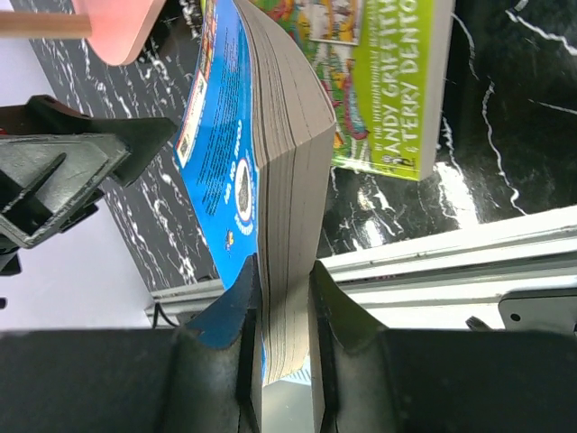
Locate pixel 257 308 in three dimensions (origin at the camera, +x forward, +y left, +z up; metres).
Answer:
(0.091, 0.009, -0.023)

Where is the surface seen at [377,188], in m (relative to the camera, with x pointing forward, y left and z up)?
(0.301, -0.072, 0.027)

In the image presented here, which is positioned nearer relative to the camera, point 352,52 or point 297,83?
point 297,83

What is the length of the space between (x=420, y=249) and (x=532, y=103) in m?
0.132

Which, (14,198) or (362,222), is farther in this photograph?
(362,222)

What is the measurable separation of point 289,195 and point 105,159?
0.157 meters

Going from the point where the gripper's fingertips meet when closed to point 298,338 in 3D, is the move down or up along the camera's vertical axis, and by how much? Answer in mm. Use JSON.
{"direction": "down", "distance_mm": 28}

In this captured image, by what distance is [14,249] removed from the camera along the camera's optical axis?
273mm

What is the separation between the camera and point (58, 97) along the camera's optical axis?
755 mm

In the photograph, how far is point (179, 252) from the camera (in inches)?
24.05

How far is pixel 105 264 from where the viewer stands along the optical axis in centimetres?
83.5

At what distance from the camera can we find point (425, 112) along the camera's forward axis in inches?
8.16

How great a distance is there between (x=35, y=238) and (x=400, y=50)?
0.241m

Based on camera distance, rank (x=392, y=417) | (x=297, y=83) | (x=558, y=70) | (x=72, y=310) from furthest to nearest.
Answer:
(x=72, y=310) > (x=558, y=70) > (x=297, y=83) > (x=392, y=417)

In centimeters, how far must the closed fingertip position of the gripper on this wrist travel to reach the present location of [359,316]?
6.6

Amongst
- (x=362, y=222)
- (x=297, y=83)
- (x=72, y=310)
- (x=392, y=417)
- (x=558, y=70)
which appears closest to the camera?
(x=392, y=417)

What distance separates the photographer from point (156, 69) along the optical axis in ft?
1.515

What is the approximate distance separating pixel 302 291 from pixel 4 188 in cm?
19.0

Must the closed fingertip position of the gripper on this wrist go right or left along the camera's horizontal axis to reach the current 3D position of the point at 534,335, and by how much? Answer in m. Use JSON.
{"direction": "right", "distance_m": 0.025}

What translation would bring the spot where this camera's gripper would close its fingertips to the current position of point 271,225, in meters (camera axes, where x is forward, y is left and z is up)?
(-0.048, 0.004, 0.018)

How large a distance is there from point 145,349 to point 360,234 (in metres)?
0.307

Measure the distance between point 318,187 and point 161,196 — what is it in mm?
528

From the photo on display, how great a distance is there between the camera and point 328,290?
0.344ft

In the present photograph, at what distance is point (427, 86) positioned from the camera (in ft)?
0.660

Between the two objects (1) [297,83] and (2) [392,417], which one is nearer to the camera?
(2) [392,417]

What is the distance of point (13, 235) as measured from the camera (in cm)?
20.4

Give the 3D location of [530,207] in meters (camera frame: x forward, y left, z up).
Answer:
(0.228, -0.155, 0.008)
